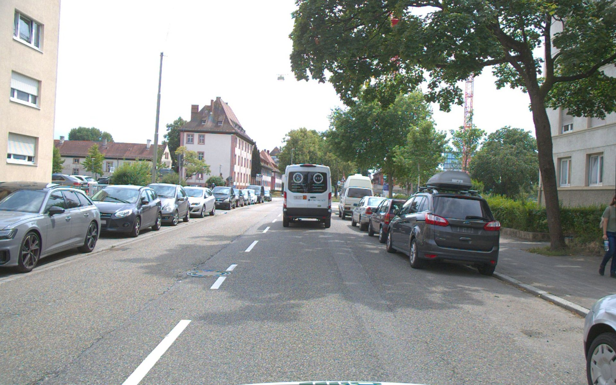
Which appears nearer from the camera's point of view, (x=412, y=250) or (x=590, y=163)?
(x=412, y=250)

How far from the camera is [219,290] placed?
25.8 feet

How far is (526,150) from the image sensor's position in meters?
55.8

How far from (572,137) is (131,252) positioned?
2647cm

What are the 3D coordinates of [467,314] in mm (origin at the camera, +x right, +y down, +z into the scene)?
(2027, 1561, 6796)

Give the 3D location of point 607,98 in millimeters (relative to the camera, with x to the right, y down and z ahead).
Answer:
(10542, -3093, 18560)

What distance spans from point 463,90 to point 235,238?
1012 centimetres

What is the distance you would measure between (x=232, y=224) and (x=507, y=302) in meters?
16.0

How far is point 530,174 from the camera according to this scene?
2200 inches

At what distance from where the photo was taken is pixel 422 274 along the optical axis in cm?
1027

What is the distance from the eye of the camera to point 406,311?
22.4ft

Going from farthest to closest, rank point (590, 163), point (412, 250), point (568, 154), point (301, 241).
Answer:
point (568, 154) > point (590, 163) > point (301, 241) > point (412, 250)

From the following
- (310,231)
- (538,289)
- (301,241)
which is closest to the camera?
(538,289)

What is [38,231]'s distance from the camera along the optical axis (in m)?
9.41

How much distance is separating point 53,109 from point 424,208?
23.5 metres

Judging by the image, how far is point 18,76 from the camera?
81.5 ft

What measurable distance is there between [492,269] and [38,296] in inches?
332

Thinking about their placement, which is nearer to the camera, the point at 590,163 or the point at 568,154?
the point at 590,163

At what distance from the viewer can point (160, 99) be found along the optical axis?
3694 cm

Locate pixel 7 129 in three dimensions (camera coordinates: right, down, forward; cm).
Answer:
(-1415, -265, 2400)

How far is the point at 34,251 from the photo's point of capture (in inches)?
368

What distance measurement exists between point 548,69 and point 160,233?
46.5 ft

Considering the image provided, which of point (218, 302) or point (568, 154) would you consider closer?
point (218, 302)
